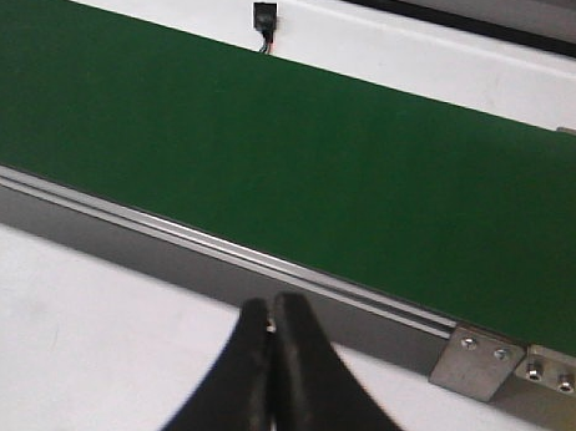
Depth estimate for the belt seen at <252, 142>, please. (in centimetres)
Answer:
About 36.2 cm
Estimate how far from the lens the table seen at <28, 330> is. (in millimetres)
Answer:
About 362 mm
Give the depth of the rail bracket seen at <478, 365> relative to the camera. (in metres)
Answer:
About 0.319 m
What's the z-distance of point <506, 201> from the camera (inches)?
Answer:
About 13.6 in
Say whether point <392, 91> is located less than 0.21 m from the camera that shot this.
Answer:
Nope
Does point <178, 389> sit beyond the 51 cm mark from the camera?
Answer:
Nope
